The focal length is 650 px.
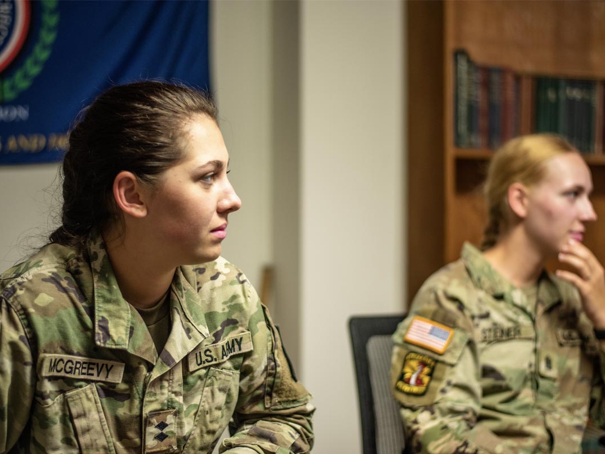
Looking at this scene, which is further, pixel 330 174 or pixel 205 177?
pixel 330 174

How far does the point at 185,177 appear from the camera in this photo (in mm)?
1146

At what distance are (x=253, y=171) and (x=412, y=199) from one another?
684 millimetres

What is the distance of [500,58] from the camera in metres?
2.62

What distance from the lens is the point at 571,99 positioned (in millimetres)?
2660

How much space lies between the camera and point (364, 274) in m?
2.62

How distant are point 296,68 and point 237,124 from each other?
1.20 feet

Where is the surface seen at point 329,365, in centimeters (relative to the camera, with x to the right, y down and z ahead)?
(11, 55, 258)

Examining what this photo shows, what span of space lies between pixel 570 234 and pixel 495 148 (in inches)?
33.1

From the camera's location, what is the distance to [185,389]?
1244 mm

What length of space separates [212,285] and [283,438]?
34 centimetres

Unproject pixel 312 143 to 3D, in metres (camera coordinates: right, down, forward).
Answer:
(0.04, -0.33, 2.53)

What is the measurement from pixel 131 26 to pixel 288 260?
3.56 ft

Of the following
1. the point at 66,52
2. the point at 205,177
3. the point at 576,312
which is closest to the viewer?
the point at 205,177

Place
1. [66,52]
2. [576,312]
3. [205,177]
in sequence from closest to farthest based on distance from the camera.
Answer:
[205,177], [576,312], [66,52]

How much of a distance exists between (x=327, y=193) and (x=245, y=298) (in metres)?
1.26

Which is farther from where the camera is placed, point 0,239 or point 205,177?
point 0,239

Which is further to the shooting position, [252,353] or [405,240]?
[405,240]

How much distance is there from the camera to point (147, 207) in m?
1.16

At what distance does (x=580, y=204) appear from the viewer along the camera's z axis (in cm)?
177

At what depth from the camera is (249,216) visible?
109 inches

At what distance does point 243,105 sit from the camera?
108 inches

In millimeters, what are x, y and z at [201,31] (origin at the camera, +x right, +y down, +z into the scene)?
(-392, -758, 2521)
